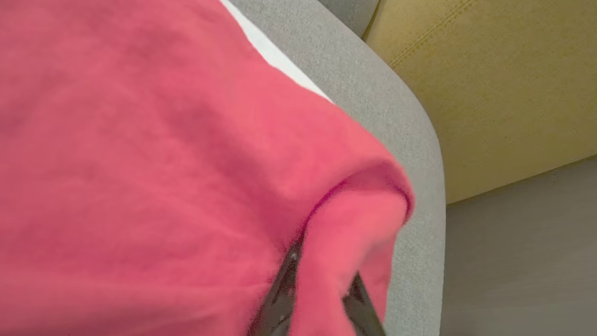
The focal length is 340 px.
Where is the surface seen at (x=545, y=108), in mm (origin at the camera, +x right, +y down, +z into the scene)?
(274, -66, 381)

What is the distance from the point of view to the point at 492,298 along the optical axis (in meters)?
0.464

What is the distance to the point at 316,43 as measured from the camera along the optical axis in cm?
29.8

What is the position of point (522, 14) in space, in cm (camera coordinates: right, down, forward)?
(20.7, -14.1, 32.8)

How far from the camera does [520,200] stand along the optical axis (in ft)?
1.650

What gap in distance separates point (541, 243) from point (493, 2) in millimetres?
318

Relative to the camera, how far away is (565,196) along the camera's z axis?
17.72 inches

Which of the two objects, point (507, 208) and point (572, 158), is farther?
point (507, 208)

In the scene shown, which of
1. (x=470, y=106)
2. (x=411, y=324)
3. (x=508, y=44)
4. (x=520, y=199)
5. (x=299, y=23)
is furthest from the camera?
(x=520, y=199)

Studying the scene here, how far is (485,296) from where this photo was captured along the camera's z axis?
0.474 m

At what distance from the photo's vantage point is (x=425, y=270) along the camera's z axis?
0.274 m

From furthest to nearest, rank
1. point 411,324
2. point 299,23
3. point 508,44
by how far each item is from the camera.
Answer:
point 508,44 > point 299,23 > point 411,324

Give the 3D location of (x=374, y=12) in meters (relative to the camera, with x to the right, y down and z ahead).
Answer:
(0.102, -0.203, 0.488)

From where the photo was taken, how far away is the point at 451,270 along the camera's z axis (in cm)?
54.2

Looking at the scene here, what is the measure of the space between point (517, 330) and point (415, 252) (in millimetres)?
400

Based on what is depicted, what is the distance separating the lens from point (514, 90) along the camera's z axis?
377 millimetres

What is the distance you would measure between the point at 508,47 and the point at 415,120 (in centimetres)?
11.1

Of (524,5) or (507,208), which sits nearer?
(524,5)

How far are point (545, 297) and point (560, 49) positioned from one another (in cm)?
29.5

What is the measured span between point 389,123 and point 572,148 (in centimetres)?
26.9

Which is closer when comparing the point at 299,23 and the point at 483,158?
the point at 299,23

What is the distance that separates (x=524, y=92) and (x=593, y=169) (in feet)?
0.576

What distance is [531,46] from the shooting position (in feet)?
1.119
